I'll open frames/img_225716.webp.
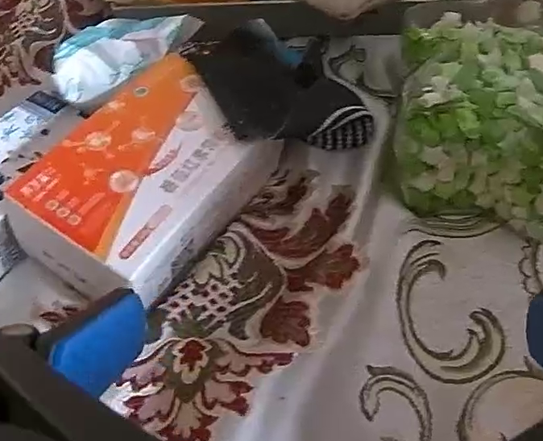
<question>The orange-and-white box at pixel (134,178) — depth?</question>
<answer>The orange-and-white box at pixel (134,178) sits about 26.3 cm away.</answer>
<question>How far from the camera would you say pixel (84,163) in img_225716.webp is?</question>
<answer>26.5 cm or so.</answer>
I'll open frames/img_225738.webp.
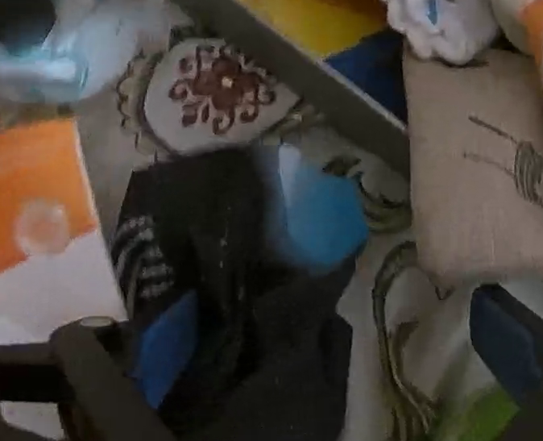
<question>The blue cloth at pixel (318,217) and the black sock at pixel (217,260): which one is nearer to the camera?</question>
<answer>The nearer one is the black sock.</answer>
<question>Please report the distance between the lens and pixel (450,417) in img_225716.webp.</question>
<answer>I'd estimate 22.9 cm.</answer>
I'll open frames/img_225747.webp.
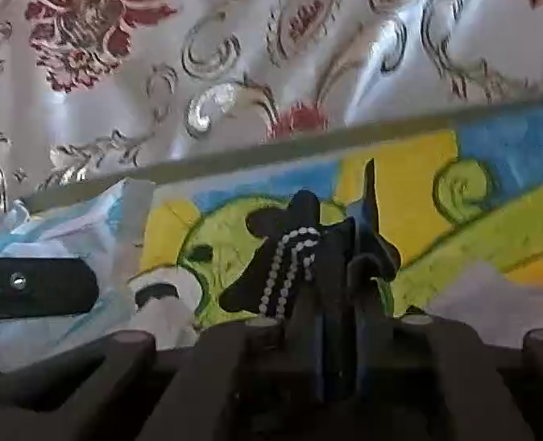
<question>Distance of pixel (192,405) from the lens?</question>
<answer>7.1 cm.</answer>
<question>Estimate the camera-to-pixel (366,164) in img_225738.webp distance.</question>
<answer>Close to 21.0 cm.</answer>
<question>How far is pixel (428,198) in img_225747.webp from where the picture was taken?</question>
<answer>31.8 cm.</answer>
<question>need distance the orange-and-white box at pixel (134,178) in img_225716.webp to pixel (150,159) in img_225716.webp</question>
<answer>It's about 1.4 cm.</answer>
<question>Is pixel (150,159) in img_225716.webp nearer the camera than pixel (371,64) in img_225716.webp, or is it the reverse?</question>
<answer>That's pixel (150,159) in img_225716.webp.</answer>
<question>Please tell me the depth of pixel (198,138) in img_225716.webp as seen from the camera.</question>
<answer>Somewhere near 28.3 cm.</answer>
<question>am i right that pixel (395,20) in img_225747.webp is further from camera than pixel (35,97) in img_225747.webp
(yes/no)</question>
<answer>no</answer>
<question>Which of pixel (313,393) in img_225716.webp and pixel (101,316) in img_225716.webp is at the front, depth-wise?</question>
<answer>I'd say pixel (101,316) in img_225716.webp.</answer>
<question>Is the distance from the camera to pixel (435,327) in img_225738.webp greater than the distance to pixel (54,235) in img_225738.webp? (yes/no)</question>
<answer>yes</answer>
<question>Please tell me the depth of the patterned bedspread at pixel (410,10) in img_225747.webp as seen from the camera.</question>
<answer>Approximately 35.1 cm.</answer>
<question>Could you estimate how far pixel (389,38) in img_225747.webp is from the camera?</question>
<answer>Estimated at 35.1 cm.</answer>
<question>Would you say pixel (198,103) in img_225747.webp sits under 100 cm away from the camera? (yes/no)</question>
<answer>yes</answer>
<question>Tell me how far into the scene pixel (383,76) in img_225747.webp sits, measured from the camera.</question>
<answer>It's 35.4 cm away.</answer>
